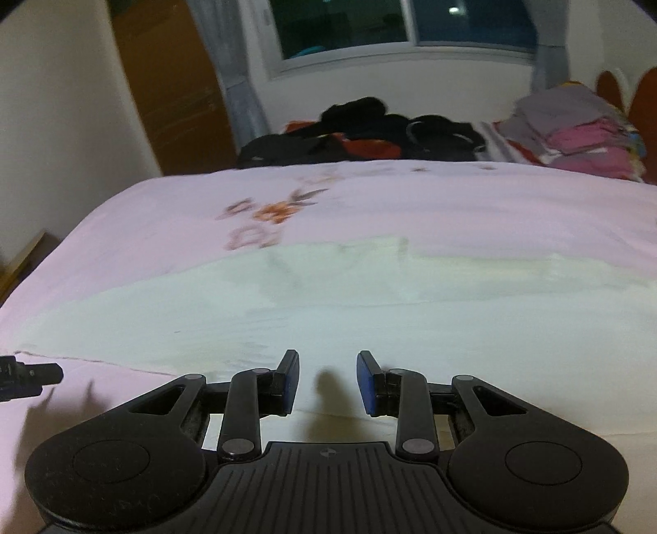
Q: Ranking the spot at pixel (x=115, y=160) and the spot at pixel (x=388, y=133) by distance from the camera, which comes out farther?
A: Out of the spot at pixel (x=115, y=160) and the spot at pixel (x=388, y=133), the one further from the camera is the spot at pixel (x=115, y=160).
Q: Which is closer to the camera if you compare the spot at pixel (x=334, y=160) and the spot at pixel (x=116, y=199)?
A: Of the spot at pixel (x=116, y=199) and the spot at pixel (x=334, y=160), the one nearer the lens is the spot at pixel (x=116, y=199).
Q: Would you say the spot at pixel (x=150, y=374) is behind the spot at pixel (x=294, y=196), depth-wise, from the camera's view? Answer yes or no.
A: No.
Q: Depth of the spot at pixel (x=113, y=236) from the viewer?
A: Along the camera's viewing axis, the spot at pixel (x=113, y=236) is 43.2 centimeters out.
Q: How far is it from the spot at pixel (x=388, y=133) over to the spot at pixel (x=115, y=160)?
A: The direct distance between the spot at pixel (x=388, y=133) and the spot at pixel (x=115, y=160) works out to 214.4 centimeters.
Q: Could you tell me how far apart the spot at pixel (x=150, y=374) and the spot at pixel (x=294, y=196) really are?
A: The distance separating the spot at pixel (x=150, y=374) and the spot at pixel (x=294, y=196) is roughly 27.0 centimeters.
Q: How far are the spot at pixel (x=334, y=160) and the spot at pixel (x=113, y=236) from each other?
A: The 3D distance between the spot at pixel (x=334, y=160) and the spot at pixel (x=113, y=236) comes to 77.2 centimeters.
